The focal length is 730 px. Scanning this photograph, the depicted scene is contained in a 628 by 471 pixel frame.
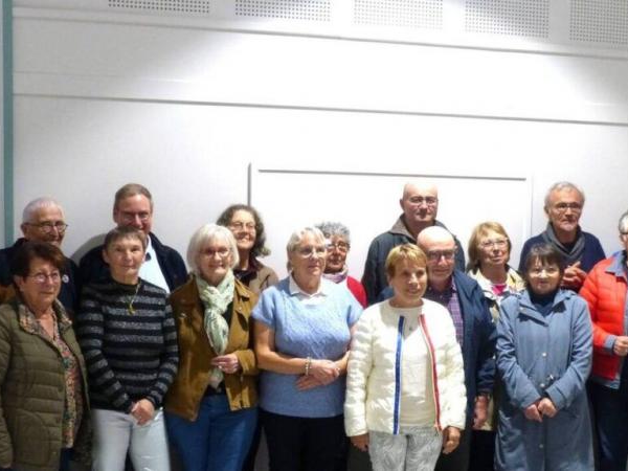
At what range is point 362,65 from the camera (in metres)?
4.02

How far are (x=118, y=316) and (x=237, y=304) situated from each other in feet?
1.58

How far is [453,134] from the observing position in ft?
13.7

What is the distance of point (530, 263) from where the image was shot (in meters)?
3.23

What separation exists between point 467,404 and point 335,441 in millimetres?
611

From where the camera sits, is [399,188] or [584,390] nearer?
[584,390]

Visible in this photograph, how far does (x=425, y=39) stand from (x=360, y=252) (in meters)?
1.25

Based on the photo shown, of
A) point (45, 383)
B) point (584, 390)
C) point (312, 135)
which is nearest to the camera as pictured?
point (45, 383)

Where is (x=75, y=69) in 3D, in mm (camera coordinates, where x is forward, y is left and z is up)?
(3687, 1206, 840)

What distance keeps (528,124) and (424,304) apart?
1.74 metres

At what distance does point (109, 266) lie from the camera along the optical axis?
10.1 feet

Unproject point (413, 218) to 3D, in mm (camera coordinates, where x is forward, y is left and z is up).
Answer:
(3599, -492, 85)

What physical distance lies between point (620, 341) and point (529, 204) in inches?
46.1

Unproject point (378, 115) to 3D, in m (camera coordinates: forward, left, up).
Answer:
(4.05, -0.36, 0.66)

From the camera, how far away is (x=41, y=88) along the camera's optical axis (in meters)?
3.64

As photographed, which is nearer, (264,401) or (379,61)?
(264,401)

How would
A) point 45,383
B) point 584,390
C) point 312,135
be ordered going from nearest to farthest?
1. point 45,383
2. point 584,390
3. point 312,135

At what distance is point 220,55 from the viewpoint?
3874mm

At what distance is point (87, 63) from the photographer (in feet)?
12.1

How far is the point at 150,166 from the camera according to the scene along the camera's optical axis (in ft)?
12.5

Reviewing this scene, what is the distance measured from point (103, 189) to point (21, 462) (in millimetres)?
1551

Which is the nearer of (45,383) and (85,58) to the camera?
(45,383)

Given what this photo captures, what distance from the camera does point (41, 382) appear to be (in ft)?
8.55
